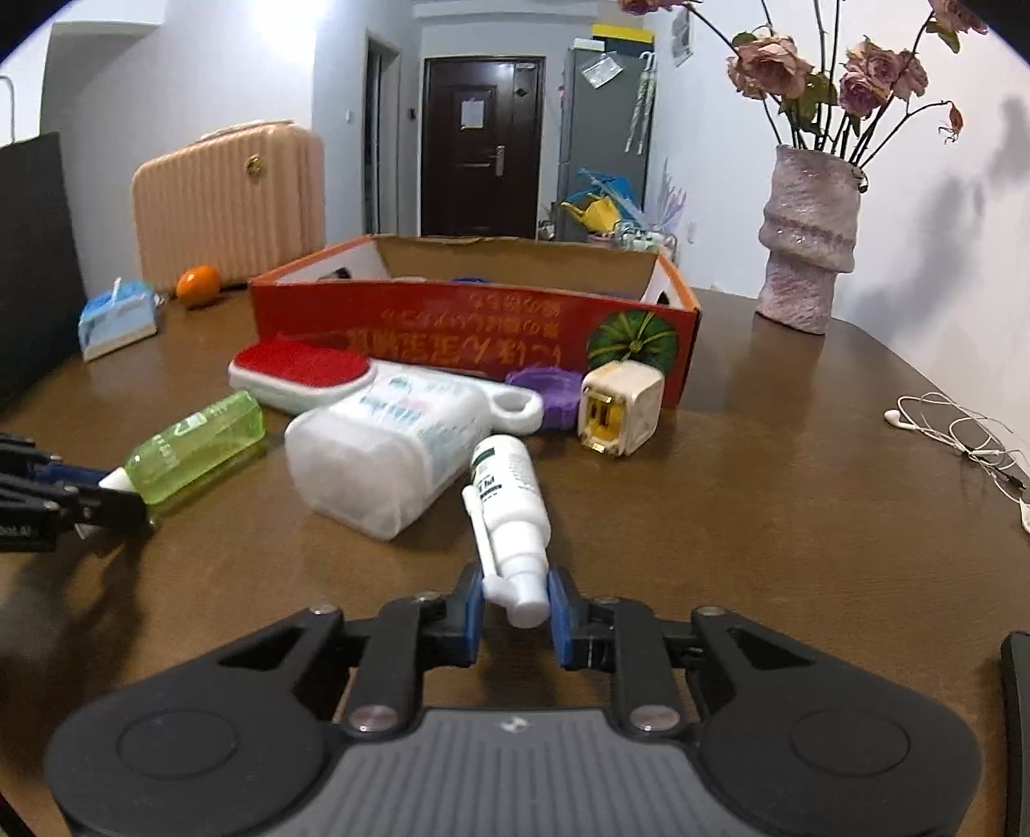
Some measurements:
(1) To set a block down between the vase and the white spray in the image, which side of the white spray should it go on, left or right?
Solution: Right
(2) Would a person facing the camera see the vase to the right of the white spray?
Solution: No
(3) After turning the picture upside down, would the vase end up nearer the top edge than the white spray?
Solution: No
(4) At a constant speed, which of the vase or the plug would the camera reach sooner if heading straight for it?
Solution: The plug
(5) If both were the same real size, which would look bigger in the photo: the vase or the plug?
Solution: The plug
